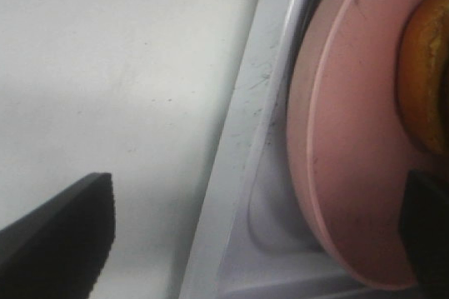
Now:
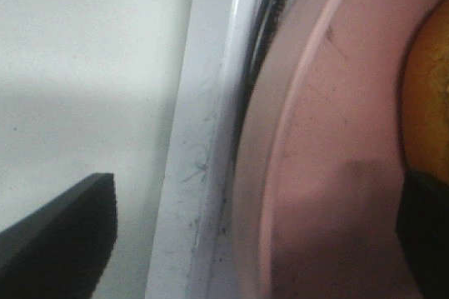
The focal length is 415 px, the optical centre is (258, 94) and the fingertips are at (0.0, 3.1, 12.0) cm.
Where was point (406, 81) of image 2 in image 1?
[404, 41]
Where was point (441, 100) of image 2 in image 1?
[426, 51]
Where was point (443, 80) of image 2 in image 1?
[428, 38]
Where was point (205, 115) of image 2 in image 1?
[271, 44]
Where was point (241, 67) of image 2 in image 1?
[299, 13]
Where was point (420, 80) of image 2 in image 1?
[413, 39]
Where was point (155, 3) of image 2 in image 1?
out of view
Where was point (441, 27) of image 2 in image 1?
[431, 4]
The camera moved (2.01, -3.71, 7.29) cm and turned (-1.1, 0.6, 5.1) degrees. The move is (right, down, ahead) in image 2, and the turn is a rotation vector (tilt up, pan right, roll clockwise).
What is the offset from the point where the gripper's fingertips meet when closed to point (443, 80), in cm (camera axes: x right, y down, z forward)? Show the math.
In image 1: (428, 38)
Lens distortion: small
With the camera's turn undone = (428, 38) rotated by (1.1, -0.6, -5.1) degrees = (417, 15)
Parallax in y = 15 - 80 = -65 px
Pixels from centre = 15 - 94 = -79 px
Depth = (focal length * move down - pixels from centre * move ahead) / parallax = (415 * (-3.71) - (-79) * 7.29) / (-65) = (-1539.65 - (-575.91)) / (-65) = -963.74 / (-65) = 14.8 cm
Right of the camera = (x - centre x) * depth / focal length = (443 - 258) * 14.8 / 415 = 6.6 cm
Down from the camera = (y - centre y) * depth / focal length = (80 - 94) * 14.8 / 415 = -0.5 cm
From the fingertips = (right, down, depth) - fingertips = (6.6, -0.5, 14.8) - (0.0, 3.1, 12.0) = (6.6, -3.6, 2.8) cm
Would the fingertips close on that exact spot? no
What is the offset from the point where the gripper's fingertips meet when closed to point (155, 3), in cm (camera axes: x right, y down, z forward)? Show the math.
In image 1: out of view, so can't triangulate
Depth ~ 16.0 cm
Right of the camera = (x - centre x) * depth / focal length = (155 - 258) * 16.0 / 415 = -4.0 cm
Down from the camera = (y - centre y) * depth / focal length = (3 - 94) * 16.0 / 415 = -3.5 cm
From the fingertips = (right, down, depth) - fingertips = (-4.0, -3.5, 16.0) - (0.0, 3.1, 12.0) = (-4.0, -6.6, 4.0) cm
Would the fingertips close on that exact spot? no
